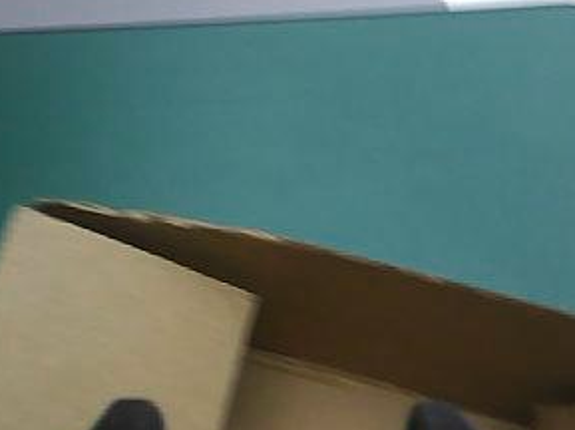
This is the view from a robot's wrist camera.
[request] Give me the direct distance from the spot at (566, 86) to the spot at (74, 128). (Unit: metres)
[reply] The distance is about 0.274 metres.
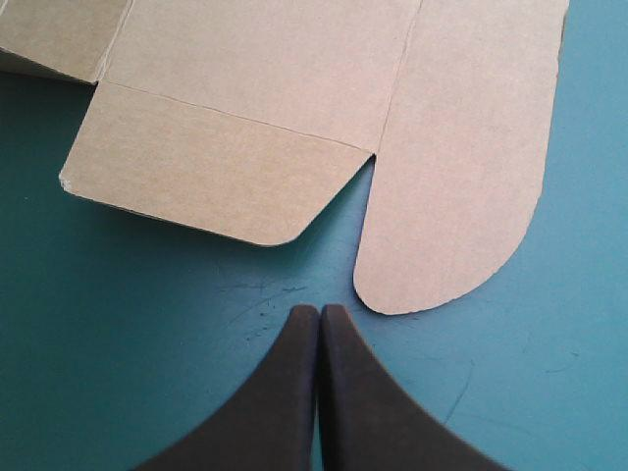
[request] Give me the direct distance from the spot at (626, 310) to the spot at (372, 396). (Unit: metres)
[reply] The distance is about 0.214 metres.
